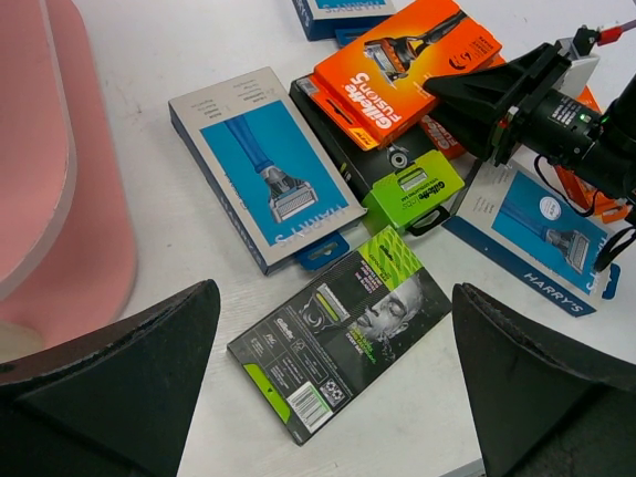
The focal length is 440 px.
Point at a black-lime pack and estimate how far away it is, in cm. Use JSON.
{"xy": [333, 339], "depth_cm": 35.8}
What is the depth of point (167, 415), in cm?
10.7
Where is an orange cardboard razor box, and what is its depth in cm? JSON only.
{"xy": [367, 87], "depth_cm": 41.5}
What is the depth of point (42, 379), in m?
0.067
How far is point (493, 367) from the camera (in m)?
0.107
